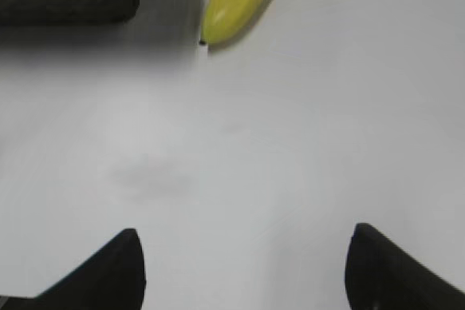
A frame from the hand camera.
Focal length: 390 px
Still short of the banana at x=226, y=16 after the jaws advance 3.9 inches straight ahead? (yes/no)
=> Yes.
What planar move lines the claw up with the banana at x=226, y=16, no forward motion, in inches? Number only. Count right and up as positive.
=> -0.5, 2.4
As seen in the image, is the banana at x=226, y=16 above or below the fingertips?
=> Above.
